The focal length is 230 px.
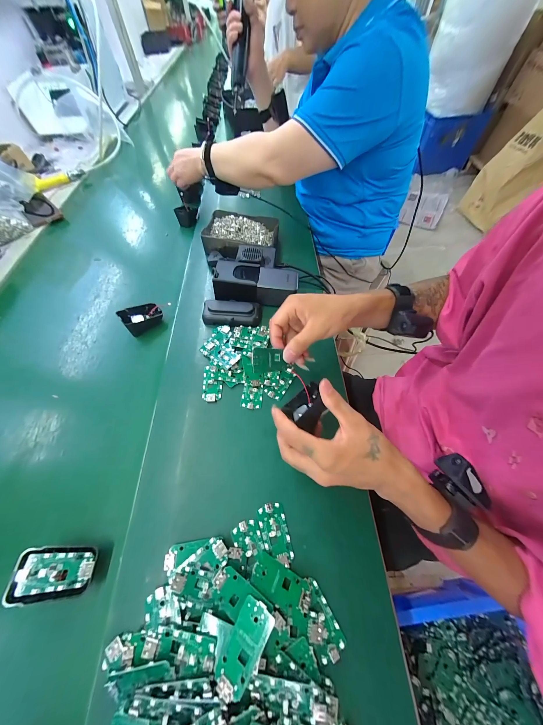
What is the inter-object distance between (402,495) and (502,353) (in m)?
0.188

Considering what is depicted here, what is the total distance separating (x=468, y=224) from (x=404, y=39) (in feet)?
6.373

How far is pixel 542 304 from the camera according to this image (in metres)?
0.211

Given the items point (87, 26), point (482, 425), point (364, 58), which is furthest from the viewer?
point (87, 26)

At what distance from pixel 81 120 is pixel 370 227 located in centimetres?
132.5

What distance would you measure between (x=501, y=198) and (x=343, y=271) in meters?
1.757

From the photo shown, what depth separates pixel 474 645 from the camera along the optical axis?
0.453m

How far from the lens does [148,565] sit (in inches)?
10.21

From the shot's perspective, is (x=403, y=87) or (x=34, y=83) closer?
(x=403, y=87)

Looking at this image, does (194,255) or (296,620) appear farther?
(194,255)

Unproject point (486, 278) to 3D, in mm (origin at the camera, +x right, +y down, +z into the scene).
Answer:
(246, -96, 263)

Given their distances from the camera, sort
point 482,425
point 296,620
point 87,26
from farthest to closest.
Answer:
point 87,26
point 482,425
point 296,620

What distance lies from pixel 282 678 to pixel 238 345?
1.210ft

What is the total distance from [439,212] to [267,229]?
206.9cm

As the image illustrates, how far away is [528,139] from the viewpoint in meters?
1.527

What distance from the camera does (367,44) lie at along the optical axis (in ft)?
1.318

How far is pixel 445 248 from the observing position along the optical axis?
1710 mm

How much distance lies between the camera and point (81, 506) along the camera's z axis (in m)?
0.462

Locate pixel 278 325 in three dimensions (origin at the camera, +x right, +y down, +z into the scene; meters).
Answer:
(0.009, -0.050, 0.306)

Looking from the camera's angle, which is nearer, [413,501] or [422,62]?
[413,501]

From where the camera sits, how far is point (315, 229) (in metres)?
0.647

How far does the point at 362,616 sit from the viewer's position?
9.91 inches

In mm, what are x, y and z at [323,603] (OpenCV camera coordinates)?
(54, 253, 241)
